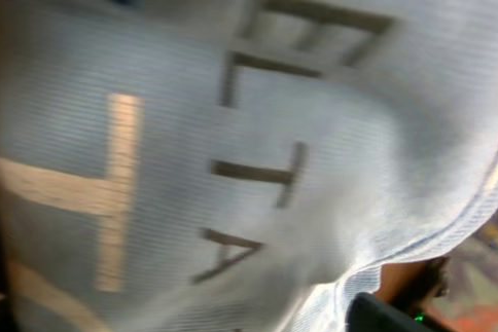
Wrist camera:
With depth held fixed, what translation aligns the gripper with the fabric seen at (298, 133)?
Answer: right by 2.0 cm / up by 5.0 cm
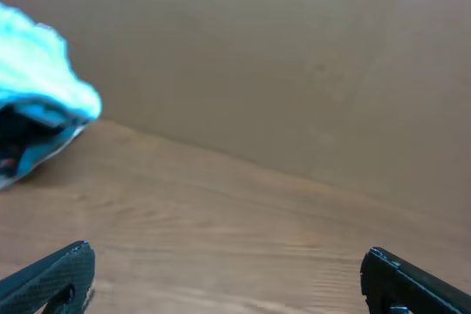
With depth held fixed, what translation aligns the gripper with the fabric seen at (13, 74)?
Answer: left by 22.3 cm / up by 2.2 cm
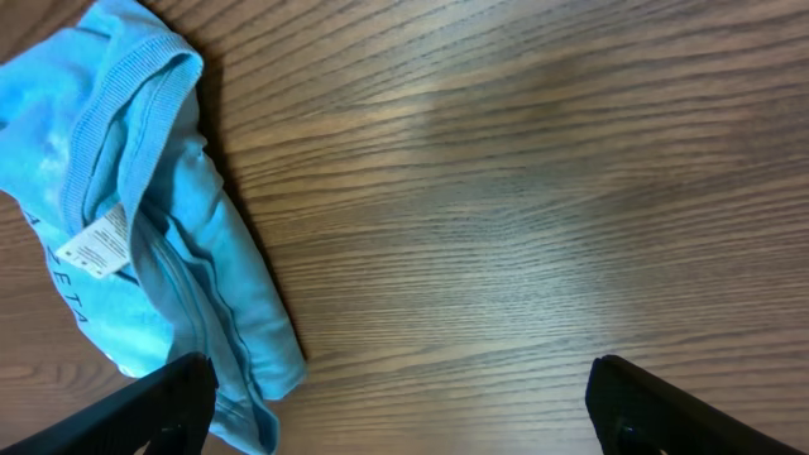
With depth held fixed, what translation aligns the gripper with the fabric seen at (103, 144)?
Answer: left by 14.6 cm / up by 2.5 cm
